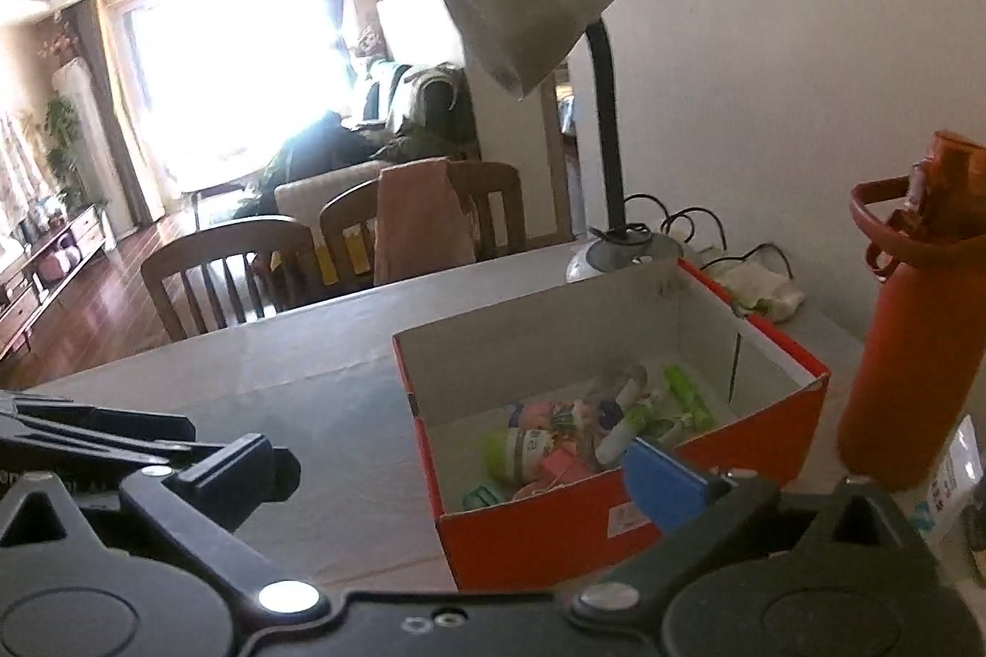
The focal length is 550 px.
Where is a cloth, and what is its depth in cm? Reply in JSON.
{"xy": [425, 229], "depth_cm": 115.3}
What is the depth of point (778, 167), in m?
0.585
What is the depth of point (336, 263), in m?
1.146
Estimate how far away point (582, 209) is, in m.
2.754
